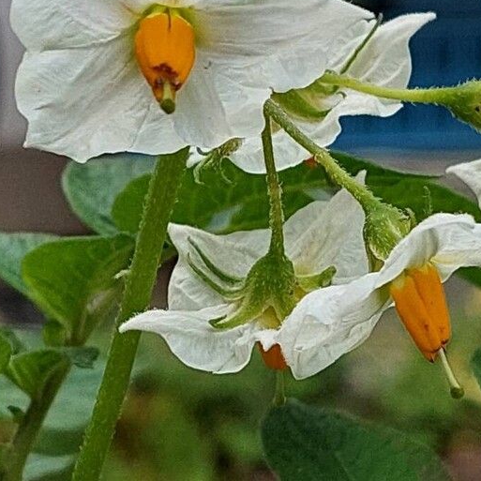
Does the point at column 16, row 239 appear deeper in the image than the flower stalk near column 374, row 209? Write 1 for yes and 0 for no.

1

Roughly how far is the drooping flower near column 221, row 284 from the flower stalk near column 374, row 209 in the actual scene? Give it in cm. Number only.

1.9

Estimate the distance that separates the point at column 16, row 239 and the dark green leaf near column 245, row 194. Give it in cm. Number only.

3.4

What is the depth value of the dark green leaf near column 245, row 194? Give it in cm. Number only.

19.8

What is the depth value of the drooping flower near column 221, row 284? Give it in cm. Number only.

18.0

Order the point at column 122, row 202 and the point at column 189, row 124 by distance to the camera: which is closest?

point at column 189, row 124

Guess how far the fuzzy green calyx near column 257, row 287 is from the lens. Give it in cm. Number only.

17.6

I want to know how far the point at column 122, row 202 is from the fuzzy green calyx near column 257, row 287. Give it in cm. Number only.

2.9

